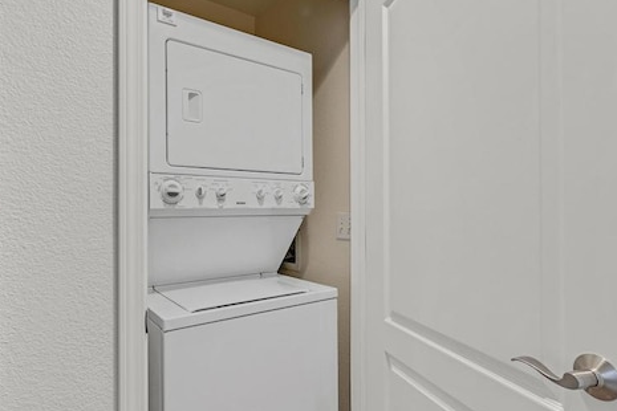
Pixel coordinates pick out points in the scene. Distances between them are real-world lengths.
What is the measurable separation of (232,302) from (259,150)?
0.60m

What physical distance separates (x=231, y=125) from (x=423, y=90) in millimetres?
676

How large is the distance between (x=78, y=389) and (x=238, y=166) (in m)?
0.86

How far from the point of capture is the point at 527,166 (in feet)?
2.54

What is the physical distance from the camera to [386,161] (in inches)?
47.6

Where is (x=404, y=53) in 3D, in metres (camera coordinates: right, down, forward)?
(0.28, -0.46, 1.13)

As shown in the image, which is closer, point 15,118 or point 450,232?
point 15,118

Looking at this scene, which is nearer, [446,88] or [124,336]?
[124,336]

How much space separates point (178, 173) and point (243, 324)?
1.81 ft

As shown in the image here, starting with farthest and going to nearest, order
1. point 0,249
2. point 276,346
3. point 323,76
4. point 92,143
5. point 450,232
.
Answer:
1. point 323,76
2. point 276,346
3. point 450,232
4. point 92,143
5. point 0,249

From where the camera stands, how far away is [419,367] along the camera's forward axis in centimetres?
106

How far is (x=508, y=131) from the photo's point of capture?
0.81 metres

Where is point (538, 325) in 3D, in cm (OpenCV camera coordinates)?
(45, 24, 75)

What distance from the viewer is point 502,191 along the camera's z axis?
2.69 ft

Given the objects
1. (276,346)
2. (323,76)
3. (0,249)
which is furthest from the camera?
(323,76)

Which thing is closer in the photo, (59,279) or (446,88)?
(59,279)

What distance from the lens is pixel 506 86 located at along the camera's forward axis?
0.82 meters

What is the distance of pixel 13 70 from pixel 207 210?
27.8 inches

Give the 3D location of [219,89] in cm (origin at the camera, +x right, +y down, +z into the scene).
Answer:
(-33, -43, 130)

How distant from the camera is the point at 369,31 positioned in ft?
4.32

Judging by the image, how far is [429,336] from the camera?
1.04 meters

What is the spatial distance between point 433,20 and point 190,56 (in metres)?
0.78

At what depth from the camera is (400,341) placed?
3.77 feet
